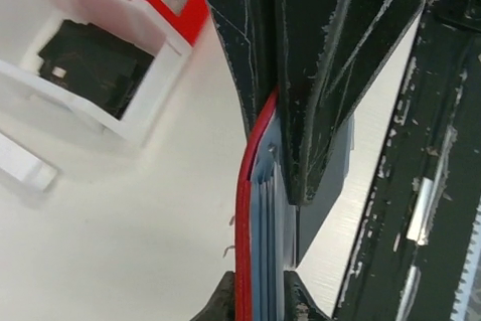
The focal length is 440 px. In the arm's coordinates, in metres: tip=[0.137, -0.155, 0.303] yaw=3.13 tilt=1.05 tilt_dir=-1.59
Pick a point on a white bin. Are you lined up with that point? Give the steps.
White bin: pixel (22, 9)
Going straight down, the gripper lands at: (263, 279)
Offset right in the image ≈ -0.242 m
Offset up in the image ≈ 0.282 m
Image right, in the arm's axes = (cos(yaw), sin(yaw)) = (cos(3.13), sin(3.13)) = (-1.000, 0.012)
Image up, in the arm's axes = (-sin(yaw), cos(yaw)) = (-0.012, -1.000)
Move = offset right × image right + offset up × image up = -0.242 × (-1.000, 0.012) + 0.282 × (-0.012, -1.000) = (0.239, -0.285) m
New position = tip + move = (0.137, -0.155) + (0.239, -0.285) = (0.376, -0.440) m
Distance to move = √(0.239² + (-0.285)²) = 0.372 m
Lined up (within 0.02 m)? 0.372 ≥ 0.02, so no
